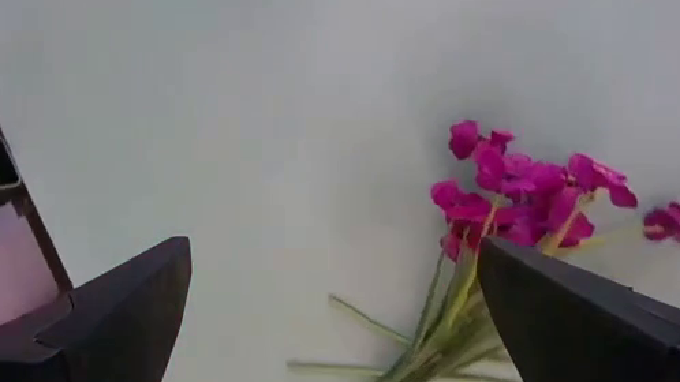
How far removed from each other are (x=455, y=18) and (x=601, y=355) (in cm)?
22.5

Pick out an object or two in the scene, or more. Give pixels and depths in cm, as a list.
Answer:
- loose purple flower (525, 202): 23.8 cm

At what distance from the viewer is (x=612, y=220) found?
0.857 ft

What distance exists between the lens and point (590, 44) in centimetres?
25.0

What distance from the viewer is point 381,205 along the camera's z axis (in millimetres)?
282

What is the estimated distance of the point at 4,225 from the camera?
0.339 metres

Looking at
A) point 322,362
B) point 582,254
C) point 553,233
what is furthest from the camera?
point 322,362

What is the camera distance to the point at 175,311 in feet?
0.305

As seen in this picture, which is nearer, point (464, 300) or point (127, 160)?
point (464, 300)

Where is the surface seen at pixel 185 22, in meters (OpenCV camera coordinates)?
(-0.103, -0.112, 0.286)

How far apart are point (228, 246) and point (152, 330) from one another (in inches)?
8.92

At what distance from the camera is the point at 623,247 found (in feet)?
0.860

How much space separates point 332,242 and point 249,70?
124mm

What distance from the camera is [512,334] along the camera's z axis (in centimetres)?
9.8

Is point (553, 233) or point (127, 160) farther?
point (127, 160)

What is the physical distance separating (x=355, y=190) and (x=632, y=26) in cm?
17.3

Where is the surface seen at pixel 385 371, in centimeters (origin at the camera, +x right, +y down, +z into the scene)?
(2.9, 11.9, 29.7)

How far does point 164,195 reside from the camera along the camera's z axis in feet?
1.006
